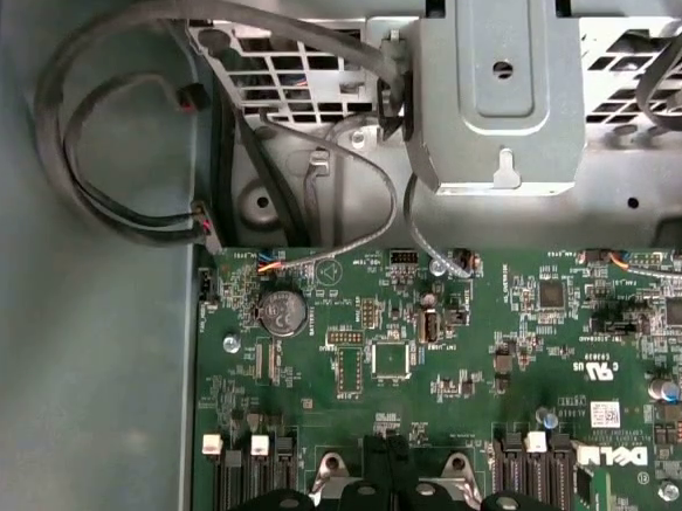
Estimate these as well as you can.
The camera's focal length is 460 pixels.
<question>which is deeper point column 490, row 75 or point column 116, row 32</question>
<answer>Point column 490, row 75 is further.</answer>
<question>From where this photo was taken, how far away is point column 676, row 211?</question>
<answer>Depth: 22.4 cm.</answer>
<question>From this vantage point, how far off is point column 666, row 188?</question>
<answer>Its depth is about 22.6 cm.</answer>
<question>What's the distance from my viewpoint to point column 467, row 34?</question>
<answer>Its depth is about 13.7 cm.</answer>
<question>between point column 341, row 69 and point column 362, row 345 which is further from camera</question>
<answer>Point column 362, row 345 is deeper.</answer>
